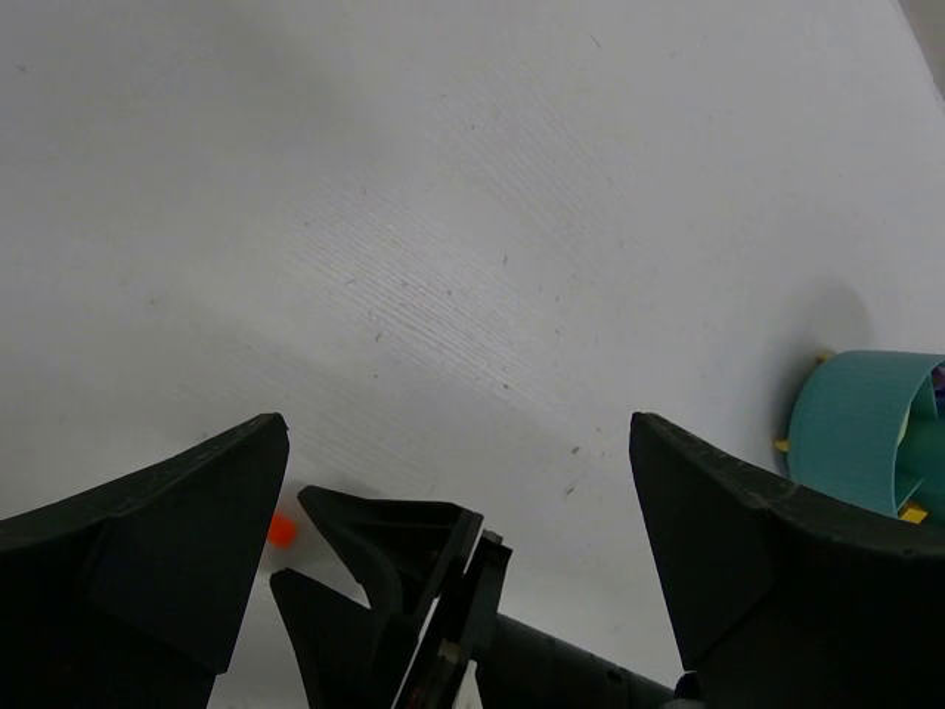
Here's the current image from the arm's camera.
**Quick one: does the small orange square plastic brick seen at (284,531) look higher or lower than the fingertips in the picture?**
lower

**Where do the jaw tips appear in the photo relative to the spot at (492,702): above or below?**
above

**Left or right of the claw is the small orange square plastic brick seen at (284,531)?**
left

